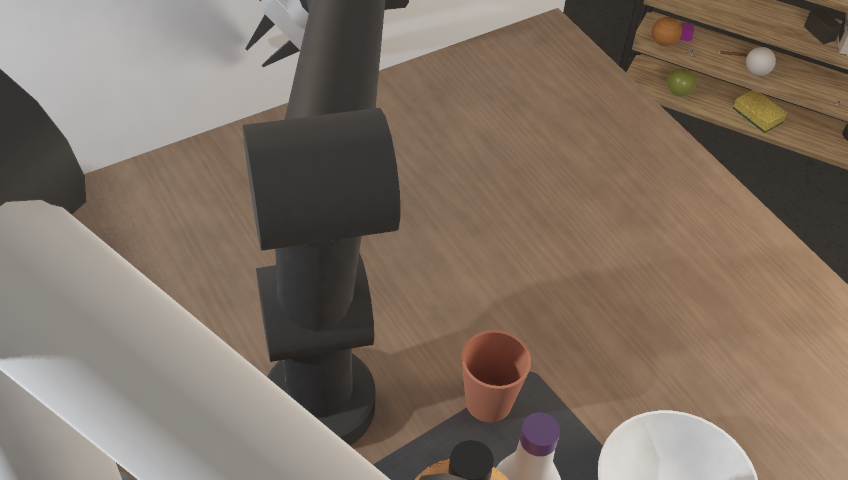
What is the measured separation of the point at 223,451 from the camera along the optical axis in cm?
49.7

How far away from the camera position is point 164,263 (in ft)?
3.985

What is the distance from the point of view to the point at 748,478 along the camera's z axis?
1033 mm

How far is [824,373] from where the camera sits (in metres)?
1.157

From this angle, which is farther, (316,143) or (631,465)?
(631,465)

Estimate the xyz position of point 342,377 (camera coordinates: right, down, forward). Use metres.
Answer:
(-0.079, 0.133, 1.019)

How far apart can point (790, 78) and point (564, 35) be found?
1.175m

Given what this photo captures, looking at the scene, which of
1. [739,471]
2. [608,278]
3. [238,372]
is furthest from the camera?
[608,278]

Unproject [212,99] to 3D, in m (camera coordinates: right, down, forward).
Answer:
(-0.266, -0.177, 1.325)

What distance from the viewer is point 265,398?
0.519 metres

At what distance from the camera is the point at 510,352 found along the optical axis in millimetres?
1083

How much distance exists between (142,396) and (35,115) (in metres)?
0.143

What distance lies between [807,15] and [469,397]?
172.2cm

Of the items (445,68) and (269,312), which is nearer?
(269,312)

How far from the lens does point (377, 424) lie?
1.091 m

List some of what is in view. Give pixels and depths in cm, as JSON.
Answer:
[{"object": "cup", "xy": [494, 368], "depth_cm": 110.8}]

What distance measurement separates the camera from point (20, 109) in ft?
1.629

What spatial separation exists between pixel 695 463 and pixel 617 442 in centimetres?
8.5
